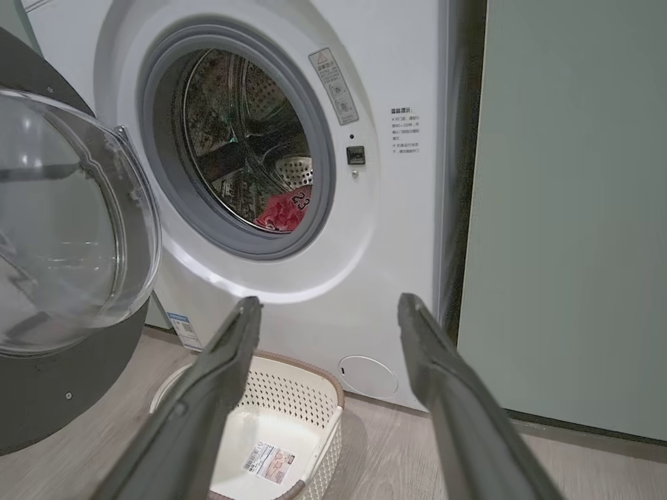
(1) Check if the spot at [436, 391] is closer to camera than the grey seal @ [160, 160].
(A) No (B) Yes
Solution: B
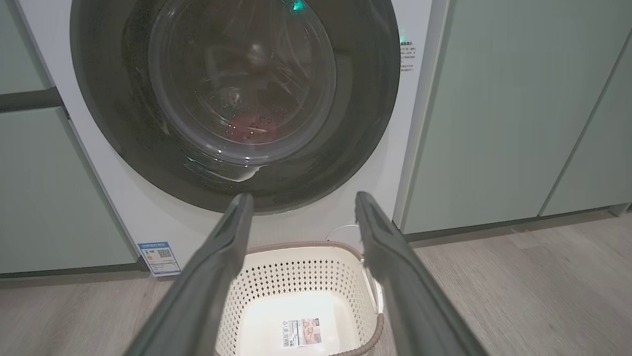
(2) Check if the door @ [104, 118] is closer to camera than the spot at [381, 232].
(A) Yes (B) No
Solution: B
